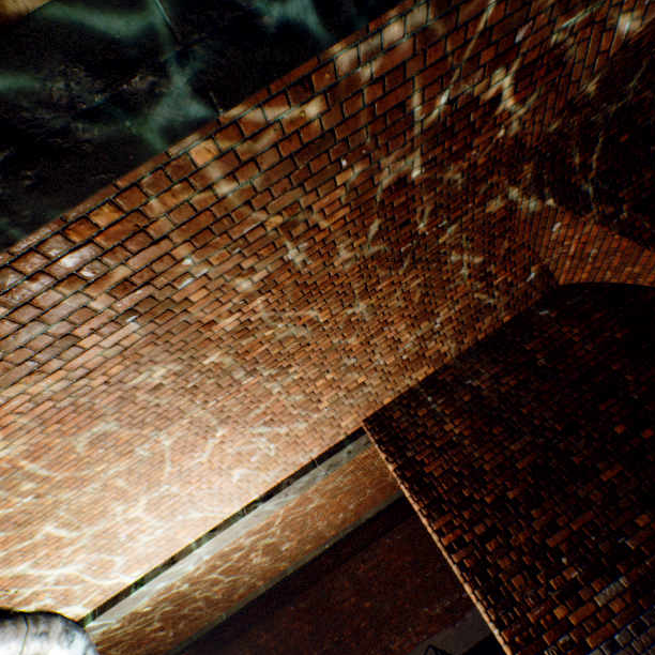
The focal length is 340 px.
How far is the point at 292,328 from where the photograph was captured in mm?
3562

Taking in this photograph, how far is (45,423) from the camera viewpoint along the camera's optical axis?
2826 mm

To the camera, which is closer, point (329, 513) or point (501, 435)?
point (501, 435)

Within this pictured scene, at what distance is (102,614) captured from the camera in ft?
16.1

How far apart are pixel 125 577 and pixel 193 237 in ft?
17.5

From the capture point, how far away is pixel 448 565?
38.8 ft

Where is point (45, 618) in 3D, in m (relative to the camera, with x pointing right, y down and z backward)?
(-3.67, 3.78, -4.47)

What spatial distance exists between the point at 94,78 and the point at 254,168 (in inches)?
34.8

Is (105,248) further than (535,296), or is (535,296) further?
(535,296)

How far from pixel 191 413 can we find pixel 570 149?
5.07 metres

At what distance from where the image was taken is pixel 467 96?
8.44 feet

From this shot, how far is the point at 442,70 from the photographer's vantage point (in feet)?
7.45

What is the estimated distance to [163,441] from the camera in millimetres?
3778

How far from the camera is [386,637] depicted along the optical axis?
11.4 metres

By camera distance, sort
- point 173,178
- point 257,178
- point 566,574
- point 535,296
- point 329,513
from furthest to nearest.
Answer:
1. point 329,513
2. point 535,296
3. point 566,574
4. point 257,178
5. point 173,178

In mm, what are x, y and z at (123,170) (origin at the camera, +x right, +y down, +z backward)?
(-952, -732, -1584)

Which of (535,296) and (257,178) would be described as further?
(535,296)

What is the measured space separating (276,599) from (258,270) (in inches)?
548

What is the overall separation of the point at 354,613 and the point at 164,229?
47.6 feet

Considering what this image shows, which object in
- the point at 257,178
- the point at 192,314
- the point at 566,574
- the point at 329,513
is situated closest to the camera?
the point at 257,178

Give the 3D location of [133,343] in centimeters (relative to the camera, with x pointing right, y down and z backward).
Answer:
(-152, 12, -267)

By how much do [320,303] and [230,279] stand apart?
42.1 inches

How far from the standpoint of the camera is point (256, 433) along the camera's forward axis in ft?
14.5
